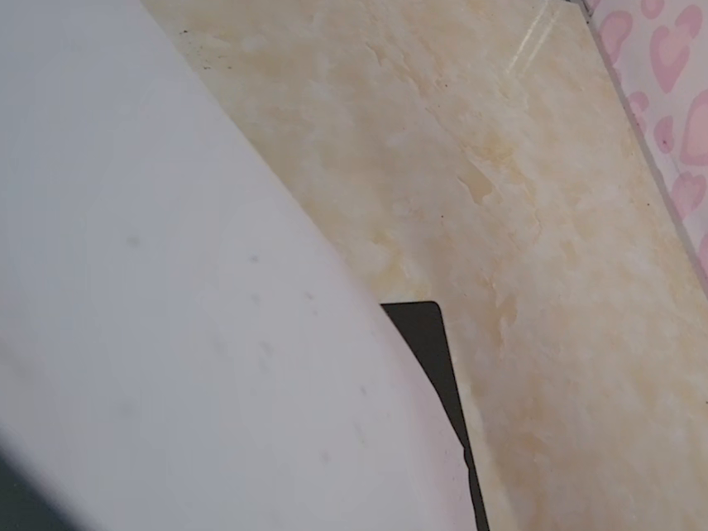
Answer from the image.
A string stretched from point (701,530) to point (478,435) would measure 18.9 cm.
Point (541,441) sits 37.6 cm from the camera.
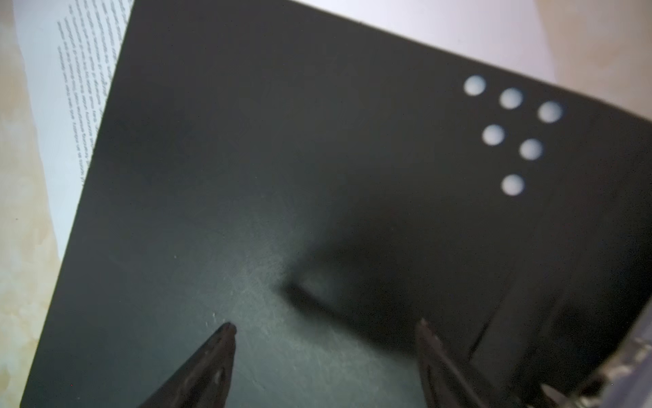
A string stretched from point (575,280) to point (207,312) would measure 17.3 cm.
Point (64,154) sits 15.4 cm from the camera.
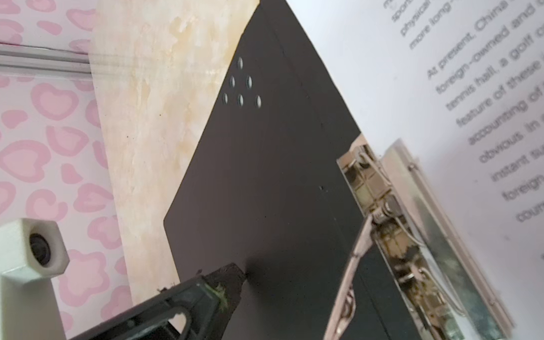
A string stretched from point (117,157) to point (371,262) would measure 49.2 cm.
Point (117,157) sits 54.7 cm from the camera.
